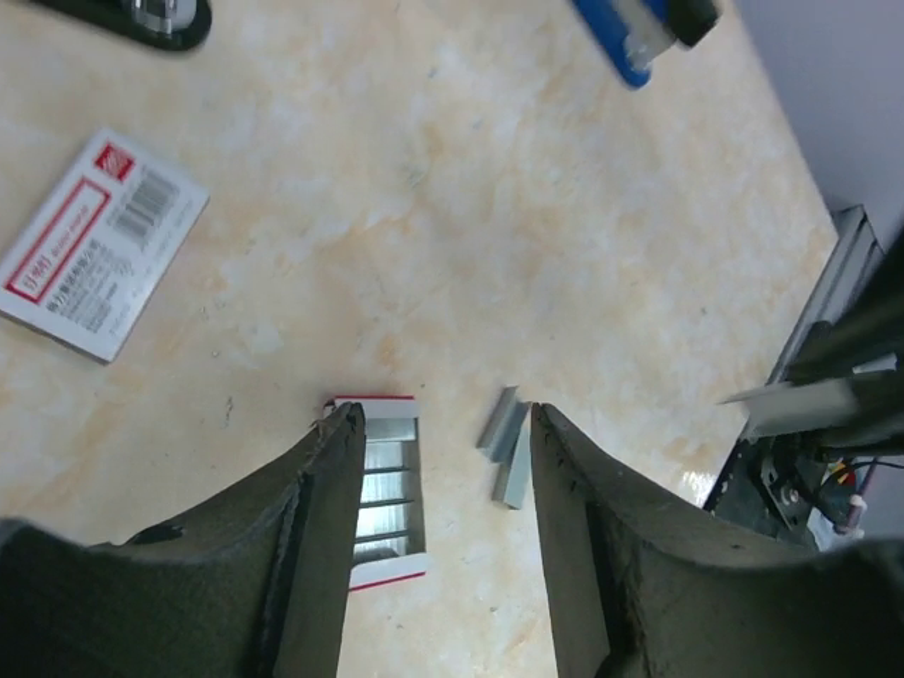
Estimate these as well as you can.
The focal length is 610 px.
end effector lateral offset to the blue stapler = Right by 12.4 cm.
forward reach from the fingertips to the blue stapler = 32.9 cm.
